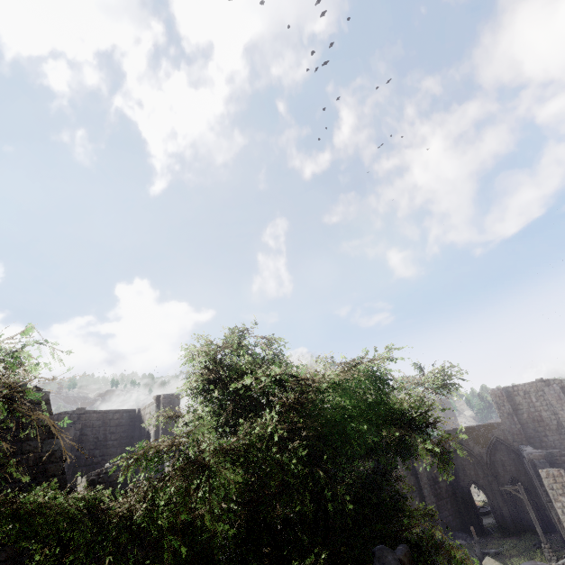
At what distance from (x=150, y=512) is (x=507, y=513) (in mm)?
39649

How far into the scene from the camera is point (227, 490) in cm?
814

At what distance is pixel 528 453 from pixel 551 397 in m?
11.7

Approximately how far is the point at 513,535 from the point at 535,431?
34.4ft

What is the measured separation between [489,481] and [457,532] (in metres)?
6.42

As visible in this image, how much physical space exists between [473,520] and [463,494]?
2.31 m

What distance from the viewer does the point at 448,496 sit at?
3168 cm

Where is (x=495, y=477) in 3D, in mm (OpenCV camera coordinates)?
(23197, 21311, 31427)

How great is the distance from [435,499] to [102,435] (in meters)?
33.4

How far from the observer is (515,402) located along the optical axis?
33178 mm

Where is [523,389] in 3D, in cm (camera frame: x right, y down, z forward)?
(2776, 1245, 3324)

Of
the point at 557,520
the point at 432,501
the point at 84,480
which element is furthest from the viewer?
the point at 432,501

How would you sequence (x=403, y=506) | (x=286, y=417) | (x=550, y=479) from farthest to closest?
(x=550, y=479), (x=403, y=506), (x=286, y=417)

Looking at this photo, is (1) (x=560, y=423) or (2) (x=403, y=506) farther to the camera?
(1) (x=560, y=423)

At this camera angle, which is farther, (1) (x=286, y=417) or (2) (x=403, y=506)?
(2) (x=403, y=506)

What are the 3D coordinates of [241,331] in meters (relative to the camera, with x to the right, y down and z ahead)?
(-1.60, 1.89, 11.08)

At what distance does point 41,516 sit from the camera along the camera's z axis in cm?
596

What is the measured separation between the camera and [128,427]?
22.5 meters

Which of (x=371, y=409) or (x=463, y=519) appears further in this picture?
(x=463, y=519)

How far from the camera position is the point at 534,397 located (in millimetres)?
32489

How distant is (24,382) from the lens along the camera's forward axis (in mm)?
3802

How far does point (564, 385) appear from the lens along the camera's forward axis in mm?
31596

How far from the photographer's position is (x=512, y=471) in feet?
103
